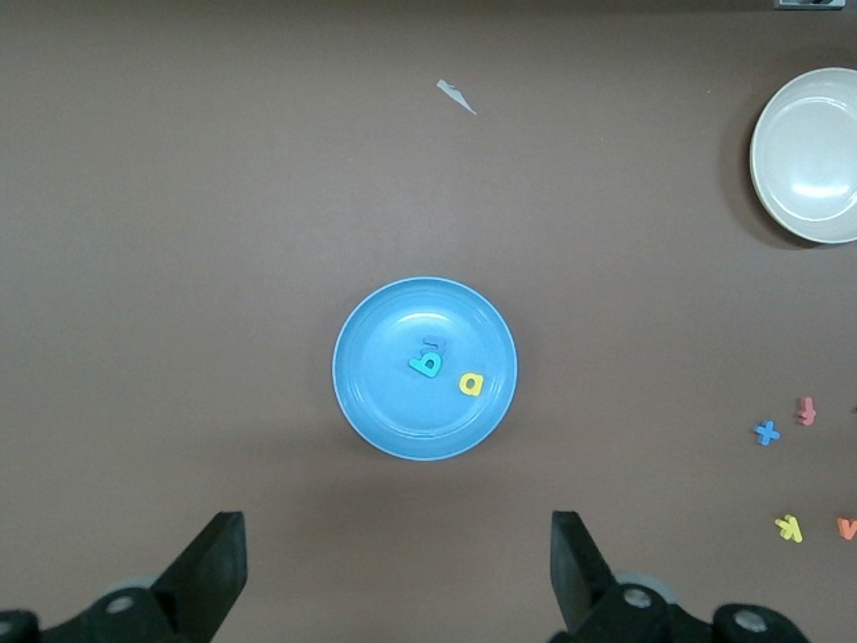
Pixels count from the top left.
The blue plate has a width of 19.7 centimetres.
